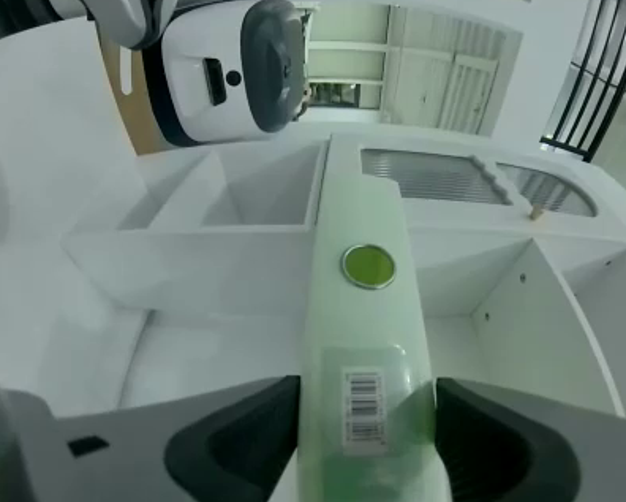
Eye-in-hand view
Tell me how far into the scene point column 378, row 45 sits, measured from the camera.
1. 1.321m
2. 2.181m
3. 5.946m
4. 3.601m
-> 4
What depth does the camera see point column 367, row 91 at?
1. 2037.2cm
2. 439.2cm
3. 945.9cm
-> 2
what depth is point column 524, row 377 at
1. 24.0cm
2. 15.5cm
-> 1
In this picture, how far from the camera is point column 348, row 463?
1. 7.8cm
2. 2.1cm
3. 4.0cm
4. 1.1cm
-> 1
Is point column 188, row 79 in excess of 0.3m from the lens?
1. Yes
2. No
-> 1
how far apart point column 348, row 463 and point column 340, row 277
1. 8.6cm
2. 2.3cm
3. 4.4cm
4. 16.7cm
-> 1
